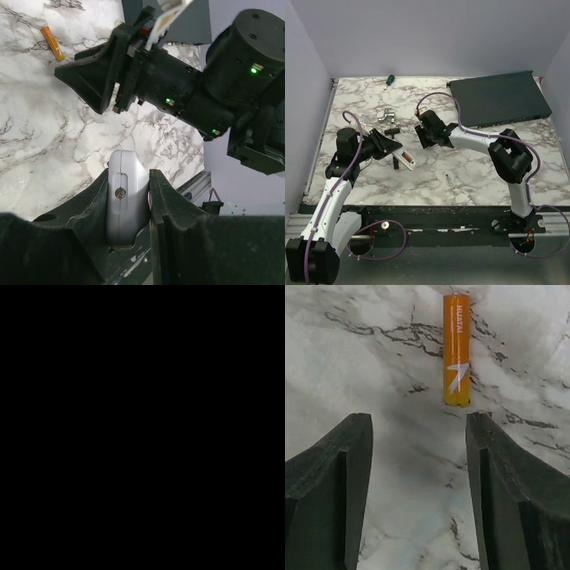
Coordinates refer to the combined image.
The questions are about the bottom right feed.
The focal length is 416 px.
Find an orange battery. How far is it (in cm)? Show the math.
Position in the image: (455, 364)
Opposite edges: (456, 293), (456, 406)
Span in pixels = 406 - 293 = 113 px
True span: about 4.3 cm
Depth = focal length * true span / span in pixels = 416 * 4.3 / 113 = 15.8 cm
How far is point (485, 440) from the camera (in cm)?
11.1
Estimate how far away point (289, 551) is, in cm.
6.5
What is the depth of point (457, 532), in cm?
18.0
